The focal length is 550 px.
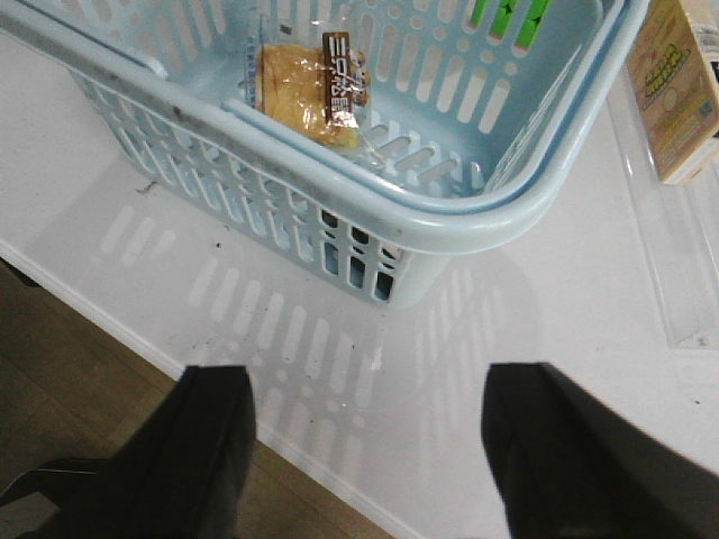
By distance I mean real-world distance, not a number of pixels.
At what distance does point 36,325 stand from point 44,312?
0.030 m

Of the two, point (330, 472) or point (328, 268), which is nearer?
point (330, 472)

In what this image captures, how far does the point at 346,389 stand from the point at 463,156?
214 millimetres

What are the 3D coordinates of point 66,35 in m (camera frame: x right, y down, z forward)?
(-0.129, -0.099, 0.249)

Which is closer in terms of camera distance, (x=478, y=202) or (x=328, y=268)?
(x=478, y=202)

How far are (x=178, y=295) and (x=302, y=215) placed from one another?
0.134m

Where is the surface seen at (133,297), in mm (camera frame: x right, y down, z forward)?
(-157, 29, 391)

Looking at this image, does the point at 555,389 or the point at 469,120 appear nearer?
the point at 555,389

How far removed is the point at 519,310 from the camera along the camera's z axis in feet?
1.339

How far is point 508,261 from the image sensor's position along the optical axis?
42.6cm

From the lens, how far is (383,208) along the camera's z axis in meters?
0.220

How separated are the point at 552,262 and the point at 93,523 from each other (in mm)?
403

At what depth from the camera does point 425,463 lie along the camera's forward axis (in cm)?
35.7

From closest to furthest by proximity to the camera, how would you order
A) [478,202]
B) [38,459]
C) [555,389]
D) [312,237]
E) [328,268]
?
[555,389]
[478,202]
[312,237]
[328,268]
[38,459]

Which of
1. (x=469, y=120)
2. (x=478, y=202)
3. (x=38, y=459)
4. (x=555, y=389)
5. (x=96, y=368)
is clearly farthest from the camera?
(x=96, y=368)

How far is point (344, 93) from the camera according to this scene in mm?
400

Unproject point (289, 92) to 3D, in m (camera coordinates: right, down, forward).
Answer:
(-0.049, -0.120, 0.407)

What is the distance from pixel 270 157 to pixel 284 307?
183 millimetres

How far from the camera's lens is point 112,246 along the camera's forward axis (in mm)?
407

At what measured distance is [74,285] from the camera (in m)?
0.392

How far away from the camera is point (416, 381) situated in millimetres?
380

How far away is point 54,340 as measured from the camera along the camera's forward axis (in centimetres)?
116.8

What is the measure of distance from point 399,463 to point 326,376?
7.3 centimetres
